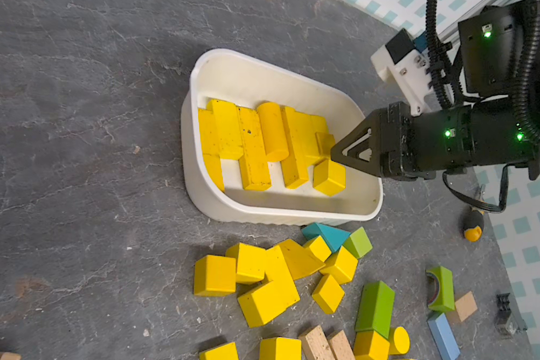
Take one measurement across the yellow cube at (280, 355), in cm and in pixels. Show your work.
Real size: about 3.9 cm
Opposite edges: (259, 355), (301, 356)
Apparent size = sqrt((301 - 259)^2 + (356 - 355)^2) = 42 px
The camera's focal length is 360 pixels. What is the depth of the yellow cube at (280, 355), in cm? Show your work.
Depth = focal length * real size / apparent size = 360 * 3.9 / 42 = 33.4 cm
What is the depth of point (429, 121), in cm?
35.9
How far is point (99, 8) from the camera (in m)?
0.364
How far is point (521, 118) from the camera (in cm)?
29.1
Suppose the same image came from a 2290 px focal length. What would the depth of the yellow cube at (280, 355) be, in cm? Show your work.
Depth = focal length * real size / apparent size = 2290 * 3.9 / 42 = 212.6 cm
